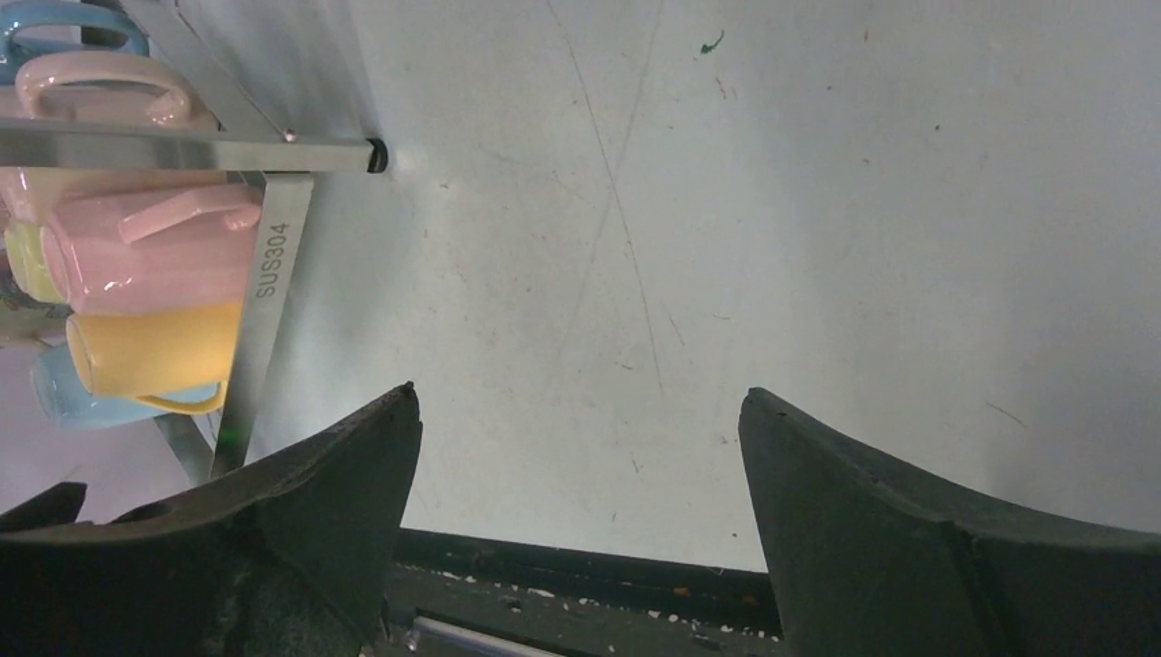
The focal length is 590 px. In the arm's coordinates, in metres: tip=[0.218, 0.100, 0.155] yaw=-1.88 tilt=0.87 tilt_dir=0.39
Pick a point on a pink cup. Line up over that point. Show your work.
Pink cup: at (147, 249)
Spot straight below the gripper: (779, 298)
Gap right in the picture: about -0.334 m
Gap up in the picture: about 0.010 m
Picture right, in the arm's axes = (cos(yaw), sin(yaw)) = (cos(-1.88), sin(-1.88)) = (-0.304, -0.953)
Picture up, in the arm's axes = (-sin(yaw), cos(yaw)) = (0.953, -0.304)
Move = gap right * picture right + gap up * picture up = -0.334 * (-0.304, -0.953) + 0.010 * (0.953, -0.304) = (0.111, 0.315) m
New position = tip + move = (0.218, 0.100) + (0.111, 0.315) = (0.329, 0.415) m
Distance to move = sqrt(0.111^2 + 0.315^2) = 0.334 m
Lined up to begin with (within 0.02 m)? 0.334 >= 0.02, so no
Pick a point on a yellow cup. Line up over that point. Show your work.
Yellow cup: at (147, 356)
Spot straight below the gripper: (779, 298)
Gap right in the picture: about -0.381 m
Gap up in the picture: about -0.067 m
Picture right, in the arm's axes = (cos(yaw), sin(yaw)) = (cos(-1.88), sin(-1.88)) = (-0.304, -0.953)
Picture up, in the arm's axes = (-sin(yaw), cos(yaw)) = (0.953, -0.304)
Move = gap right * picture right + gap up * picture up = -0.381 * (-0.304, -0.953) + (-0.067) * (0.953, -0.304) = (0.052, 0.383) m
New position = tip + move = (0.218, 0.100) + (0.052, 0.383) = (0.270, 0.483) m
Distance to move = sqrt(0.052^2 + 0.383^2) = 0.387 m
Lined up to begin with (within 0.02 m)? 0.387 >= 0.02, so no
